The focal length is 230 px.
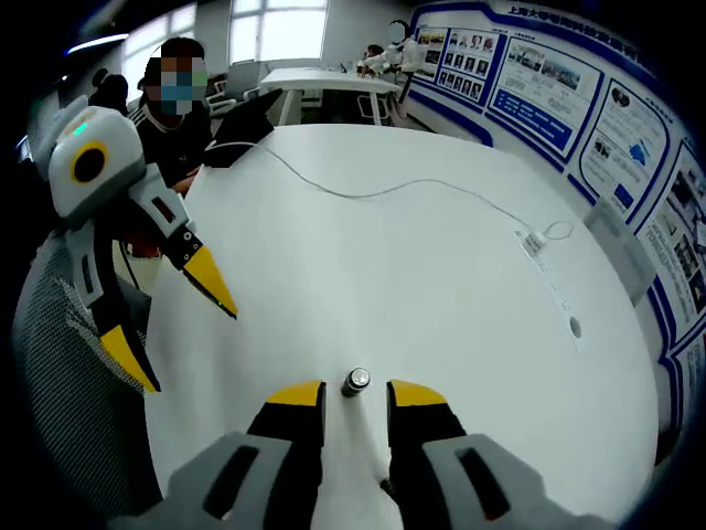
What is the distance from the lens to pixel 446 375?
202 mm

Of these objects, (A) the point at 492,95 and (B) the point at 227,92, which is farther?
(A) the point at 492,95

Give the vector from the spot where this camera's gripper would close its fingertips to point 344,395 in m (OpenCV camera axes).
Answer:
(-0.015, 0.044, 0.056)

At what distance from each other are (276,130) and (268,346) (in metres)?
0.55

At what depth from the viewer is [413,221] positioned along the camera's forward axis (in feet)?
1.09

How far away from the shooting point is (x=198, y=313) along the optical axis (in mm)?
202

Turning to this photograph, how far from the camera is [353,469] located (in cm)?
14.1

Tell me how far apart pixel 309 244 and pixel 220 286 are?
162 mm

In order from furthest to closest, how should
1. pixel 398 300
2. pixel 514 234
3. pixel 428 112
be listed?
pixel 428 112 > pixel 514 234 > pixel 398 300

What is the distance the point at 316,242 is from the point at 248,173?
220 millimetres

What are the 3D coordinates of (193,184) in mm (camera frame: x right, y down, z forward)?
(-306, -164, 333)

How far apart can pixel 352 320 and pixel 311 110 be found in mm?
3873

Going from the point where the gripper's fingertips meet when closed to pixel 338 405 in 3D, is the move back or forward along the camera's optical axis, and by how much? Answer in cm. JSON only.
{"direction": "forward", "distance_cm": 5.0}

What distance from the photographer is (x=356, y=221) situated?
31.4 centimetres

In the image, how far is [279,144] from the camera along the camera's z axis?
1.480 ft

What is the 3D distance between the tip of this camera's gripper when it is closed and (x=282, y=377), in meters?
0.10

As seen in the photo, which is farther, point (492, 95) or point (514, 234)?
point (492, 95)

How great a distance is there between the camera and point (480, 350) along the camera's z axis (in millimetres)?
222

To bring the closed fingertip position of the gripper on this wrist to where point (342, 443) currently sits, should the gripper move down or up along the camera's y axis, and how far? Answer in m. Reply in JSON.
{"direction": "down", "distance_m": 0.079}

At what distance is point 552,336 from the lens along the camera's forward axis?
24.3 cm

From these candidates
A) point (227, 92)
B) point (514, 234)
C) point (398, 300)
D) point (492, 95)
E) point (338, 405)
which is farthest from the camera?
point (492, 95)

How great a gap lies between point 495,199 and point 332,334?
0.46 m

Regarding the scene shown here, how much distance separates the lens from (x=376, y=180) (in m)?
0.39

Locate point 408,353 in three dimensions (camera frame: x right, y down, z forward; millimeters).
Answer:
(50, 78, 213)

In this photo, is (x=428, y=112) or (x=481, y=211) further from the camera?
(x=428, y=112)

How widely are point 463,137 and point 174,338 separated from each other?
3.22 metres

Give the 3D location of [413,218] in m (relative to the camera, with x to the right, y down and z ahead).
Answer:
(0.084, -0.083, 0.338)
